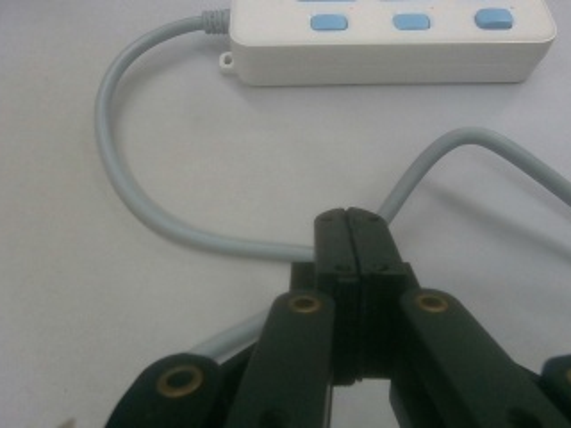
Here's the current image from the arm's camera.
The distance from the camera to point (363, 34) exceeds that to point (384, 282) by 4.3 inches.
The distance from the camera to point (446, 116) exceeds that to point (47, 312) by 1.3 inches.
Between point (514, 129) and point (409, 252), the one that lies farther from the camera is point (514, 129).
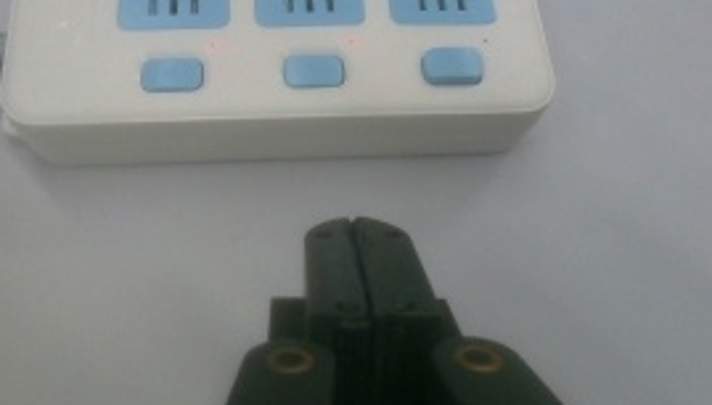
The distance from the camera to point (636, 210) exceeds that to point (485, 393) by 5.4 inches.
